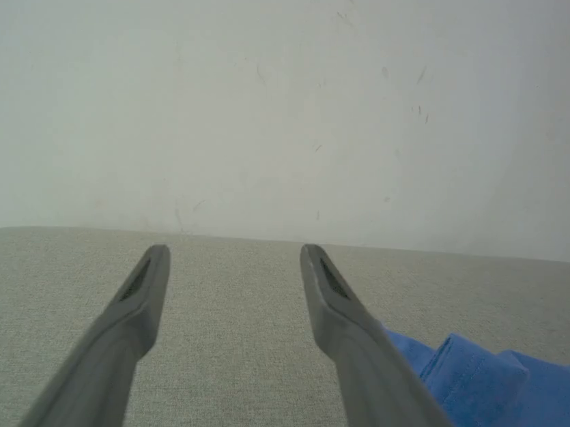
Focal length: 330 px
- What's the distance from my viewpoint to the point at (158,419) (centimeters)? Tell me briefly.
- Approximately 20.4 centimeters.
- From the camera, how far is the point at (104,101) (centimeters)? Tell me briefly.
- Somewhere near 50.5 centimeters.
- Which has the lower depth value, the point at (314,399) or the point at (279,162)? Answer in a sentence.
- That's the point at (314,399).
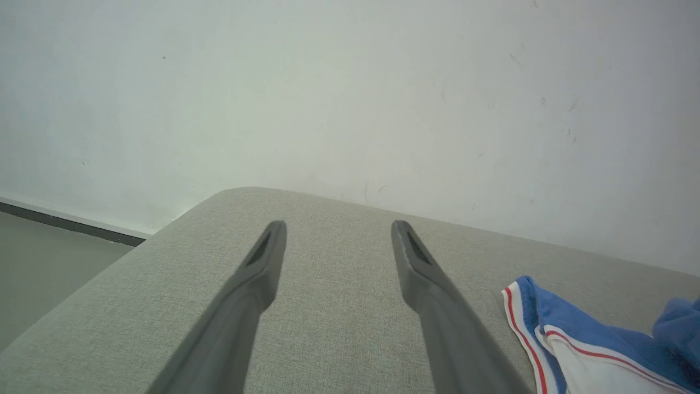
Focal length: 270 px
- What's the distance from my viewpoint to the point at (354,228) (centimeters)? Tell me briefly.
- Approximately 42.9 centimeters.
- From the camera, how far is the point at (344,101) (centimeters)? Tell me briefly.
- Somewhere near 59.8 centimeters.
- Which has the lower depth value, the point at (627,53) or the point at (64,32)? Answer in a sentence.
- That's the point at (627,53).
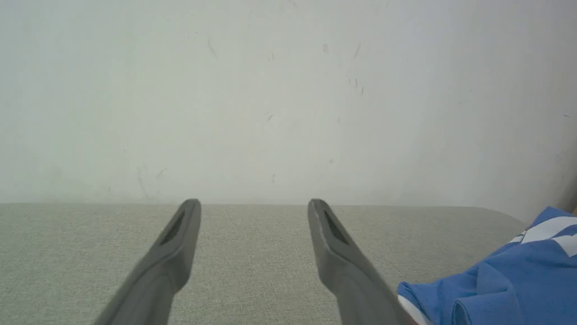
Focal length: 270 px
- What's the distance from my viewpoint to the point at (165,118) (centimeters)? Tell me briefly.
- Approximately 47.9 centimeters.
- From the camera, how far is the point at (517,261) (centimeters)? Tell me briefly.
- Somewhere near 27.6 centimeters.
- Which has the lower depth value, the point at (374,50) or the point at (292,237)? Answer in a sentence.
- That's the point at (292,237).
